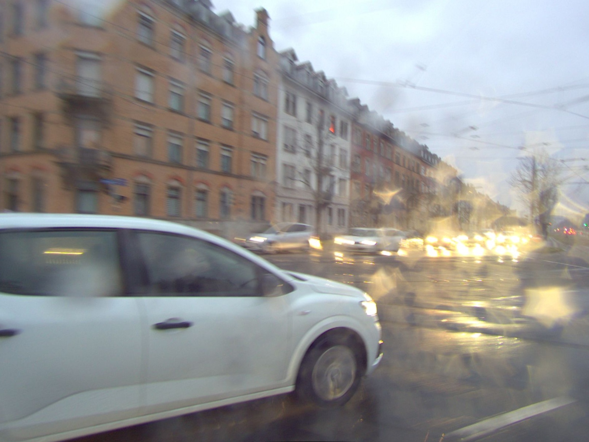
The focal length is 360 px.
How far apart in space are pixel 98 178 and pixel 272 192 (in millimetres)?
15346

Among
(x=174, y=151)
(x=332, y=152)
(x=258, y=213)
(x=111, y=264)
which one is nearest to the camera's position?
(x=111, y=264)

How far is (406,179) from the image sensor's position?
37079mm

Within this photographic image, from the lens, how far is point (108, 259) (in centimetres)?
246

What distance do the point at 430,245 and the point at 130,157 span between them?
22908mm

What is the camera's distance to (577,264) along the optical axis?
80.9 feet

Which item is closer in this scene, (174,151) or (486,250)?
(174,151)

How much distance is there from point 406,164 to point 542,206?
41177mm

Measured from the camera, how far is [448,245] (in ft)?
94.5

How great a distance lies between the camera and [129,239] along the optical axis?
2416 millimetres

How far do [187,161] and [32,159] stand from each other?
28.6 feet

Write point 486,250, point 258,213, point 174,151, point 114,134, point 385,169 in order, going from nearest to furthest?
point 114,134, point 174,151, point 486,250, point 258,213, point 385,169

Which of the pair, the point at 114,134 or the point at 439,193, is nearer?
the point at 114,134

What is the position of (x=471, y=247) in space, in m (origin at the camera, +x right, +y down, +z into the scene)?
(18.92, 2.72, 37.67)

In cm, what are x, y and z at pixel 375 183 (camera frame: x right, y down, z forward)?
(1172, -518, 5180)

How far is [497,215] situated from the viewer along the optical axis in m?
27.7

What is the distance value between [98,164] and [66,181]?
2.28 meters

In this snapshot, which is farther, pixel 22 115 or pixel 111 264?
pixel 22 115

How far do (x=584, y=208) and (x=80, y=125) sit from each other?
3307 centimetres

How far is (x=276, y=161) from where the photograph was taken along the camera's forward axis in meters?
34.4

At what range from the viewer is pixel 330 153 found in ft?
142

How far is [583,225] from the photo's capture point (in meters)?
24.7

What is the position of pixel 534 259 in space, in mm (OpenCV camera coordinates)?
(18005, 2787, 26230)
